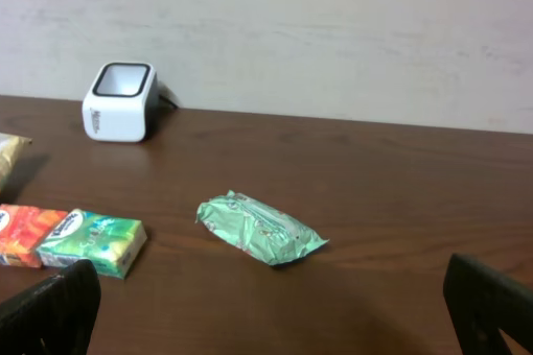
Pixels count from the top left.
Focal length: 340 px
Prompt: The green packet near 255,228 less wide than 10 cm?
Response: yes

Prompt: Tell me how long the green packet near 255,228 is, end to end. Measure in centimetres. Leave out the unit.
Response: 10.7

